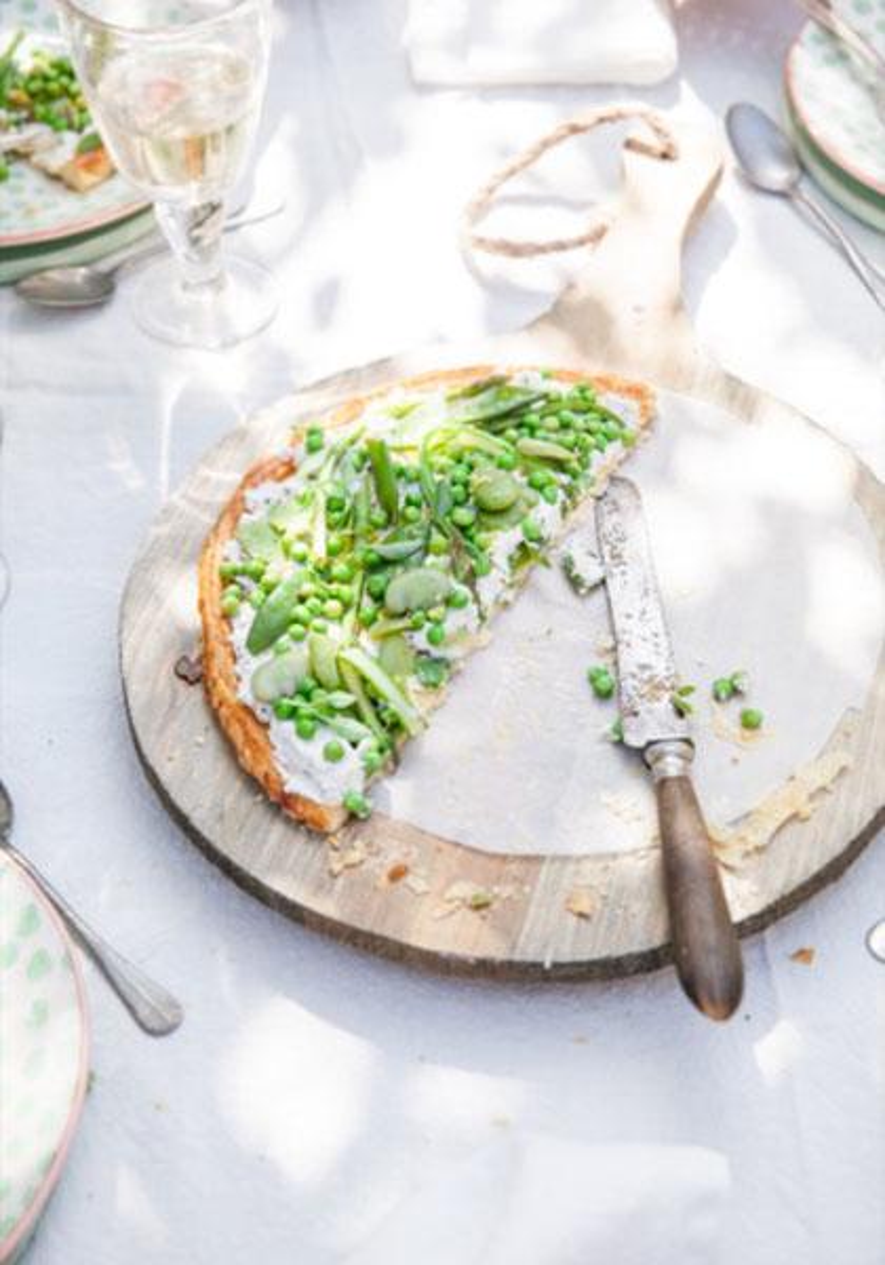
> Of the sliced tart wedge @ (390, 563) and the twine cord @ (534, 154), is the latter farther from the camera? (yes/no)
Yes
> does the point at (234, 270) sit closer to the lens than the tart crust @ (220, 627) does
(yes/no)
No
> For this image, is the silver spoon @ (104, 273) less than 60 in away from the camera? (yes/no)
Yes
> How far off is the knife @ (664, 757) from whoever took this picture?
37.3 in
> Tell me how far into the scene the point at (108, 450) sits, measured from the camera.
44.5 in
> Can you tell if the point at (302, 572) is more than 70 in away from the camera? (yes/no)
No
